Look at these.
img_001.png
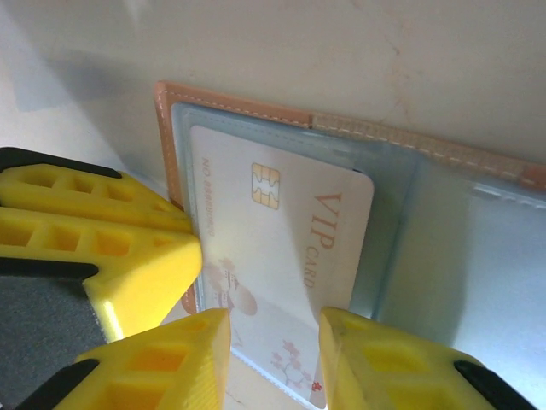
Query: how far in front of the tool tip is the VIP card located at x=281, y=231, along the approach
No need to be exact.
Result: 1 cm
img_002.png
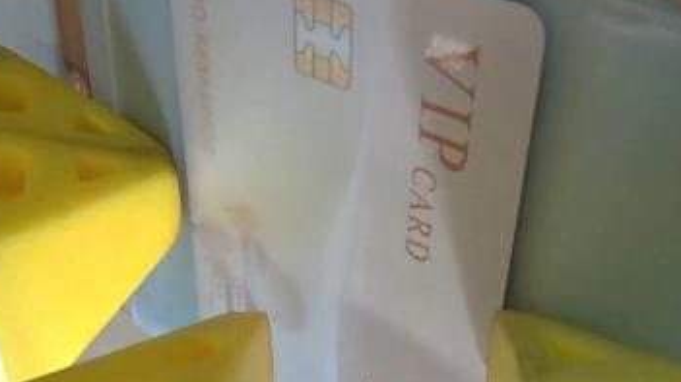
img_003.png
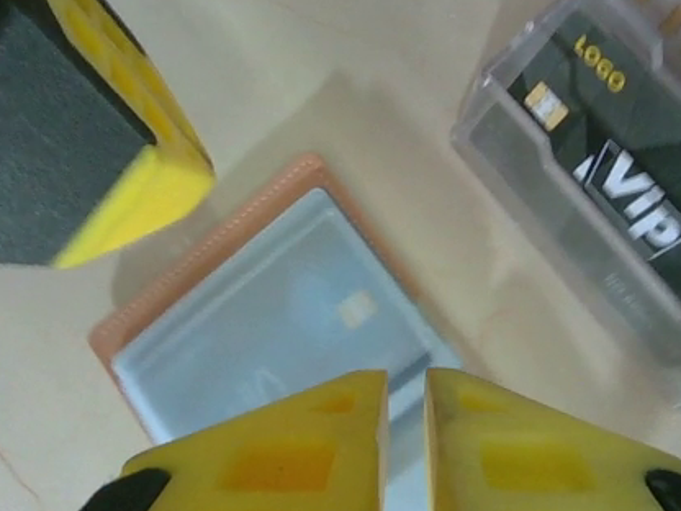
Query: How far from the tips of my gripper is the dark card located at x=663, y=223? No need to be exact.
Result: 9 cm
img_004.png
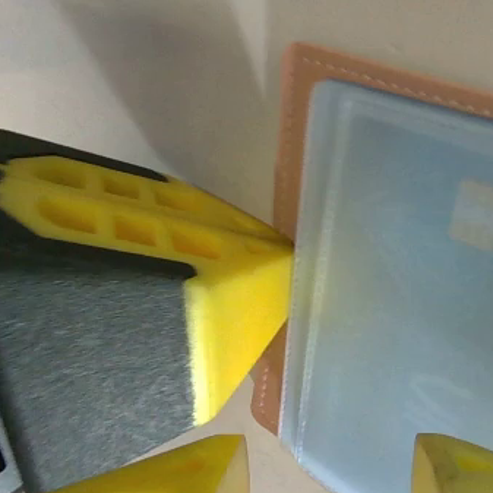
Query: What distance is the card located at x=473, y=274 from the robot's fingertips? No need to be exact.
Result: 4 cm
